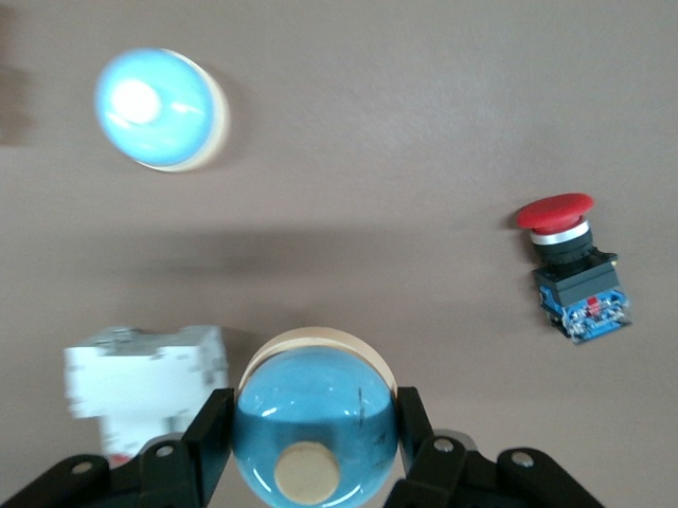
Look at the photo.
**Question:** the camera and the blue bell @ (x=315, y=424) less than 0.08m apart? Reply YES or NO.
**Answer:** NO

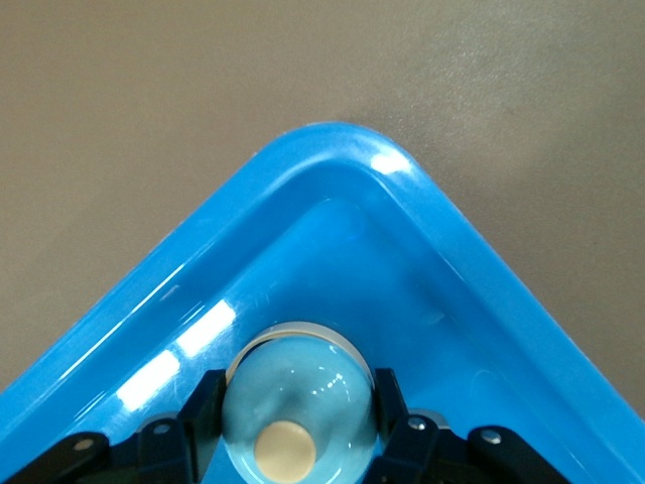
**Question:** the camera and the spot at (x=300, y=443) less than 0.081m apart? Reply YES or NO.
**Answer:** NO

